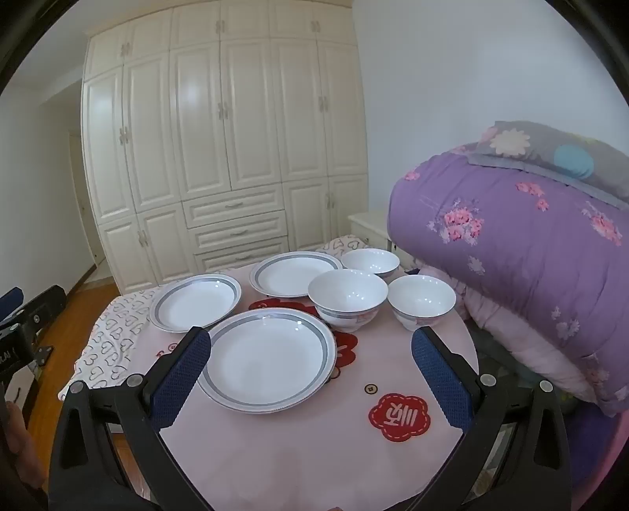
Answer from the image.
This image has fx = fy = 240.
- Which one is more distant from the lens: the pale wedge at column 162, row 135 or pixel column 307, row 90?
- I don't see a pale wedge.
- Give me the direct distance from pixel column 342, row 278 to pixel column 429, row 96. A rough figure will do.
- The Euclidean distance from pixel column 342, row 278 to pixel column 429, row 96 measures 1326 mm.
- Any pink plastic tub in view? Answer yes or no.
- no
